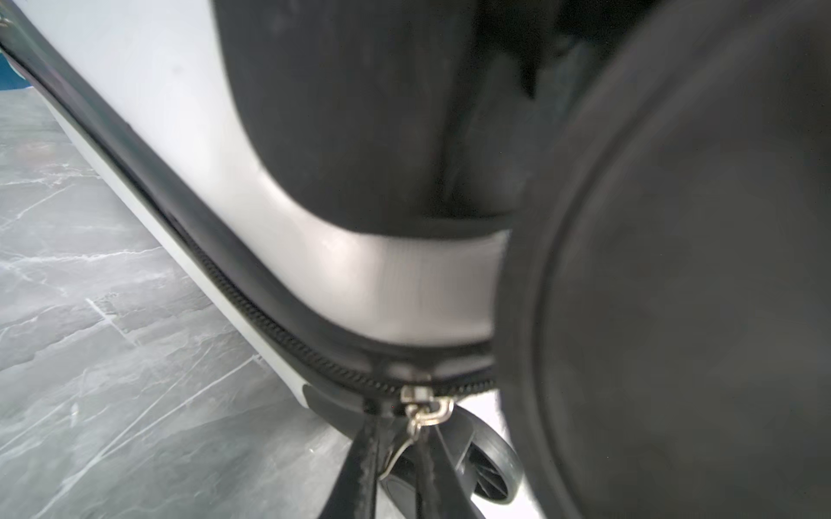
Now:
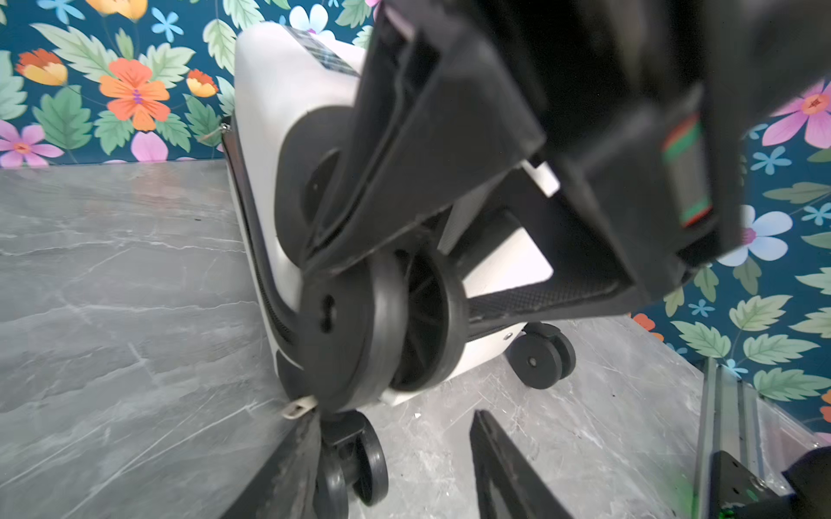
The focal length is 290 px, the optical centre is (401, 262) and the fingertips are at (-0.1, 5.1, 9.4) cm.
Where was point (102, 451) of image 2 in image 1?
[71, 433]
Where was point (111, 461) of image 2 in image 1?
[86, 444]
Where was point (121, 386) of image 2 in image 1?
[85, 352]
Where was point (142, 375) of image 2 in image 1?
[111, 335]
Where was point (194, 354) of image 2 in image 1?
[176, 302]
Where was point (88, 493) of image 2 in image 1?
[59, 487]
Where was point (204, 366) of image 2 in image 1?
[192, 316]
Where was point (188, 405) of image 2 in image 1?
[178, 364]
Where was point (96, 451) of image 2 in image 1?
[63, 435]
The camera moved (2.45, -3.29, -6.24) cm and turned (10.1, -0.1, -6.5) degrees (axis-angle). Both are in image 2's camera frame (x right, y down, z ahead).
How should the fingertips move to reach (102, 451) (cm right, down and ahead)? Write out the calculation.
Match in image 1: (71, 433)
Lens distortion: small
Without the rotation = (71, 433) rotated by (-10.1, 0.1, 6.5) degrees = (10, 464)
Parallax in x = 10 − 102 = -92 px
Pixels from centre = 10 − 401 = -391 px
Depth = (focal length × move right − pixels from centre × move ahead) ÷ parallax = (290 × 2.45 − (-391) × (-6.24)) ÷ (-92) = (710.5 − 2439.84) ÷ (-92) = -1729.34 ÷ (-92) = 18.8 cm
Right of the camera ≈ -19.5 cm
Down from the camera ≈ 11.5 cm
From the fingertips = (right, down, depth) − fingertips = (-19.5, 11.5, 18.8) − (-0.1, 5.1, 9.4) = (-19.4, 6.4, 9.4) cm
Between the fingers? no
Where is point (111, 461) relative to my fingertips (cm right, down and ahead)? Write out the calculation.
Match in image 1: (86, 444)
Lens distortion: small
Without the rotation = (86, 444) rotated by (-10.1, 0.1, 6.5) degrees = (23, 480)
Parallax in x = 23 − 111 = -88 px
Pixels from centre = 23 − 401 = -378 px
Depth = (focal length × move right − pixels from centre × move ahead) ÷ parallax = (290 × 2.45 − (-378) × (-6.24)) ÷ (-88) = (710.5 − 2358.72) ÷ (-88) = -1648.22 ÷ (-88) = 18.7 cm
Right of the camera ≈ -18.8 cm
Down from the camera ≈ 12.0 cm
From the fingertips = (right, down, depth) − fingertips = (-18.8, 12.0, 18.7) − (-0.1, 5.1, 9.4) = (-18.7, 6.9, 9.3) cm
Between the fingers? no
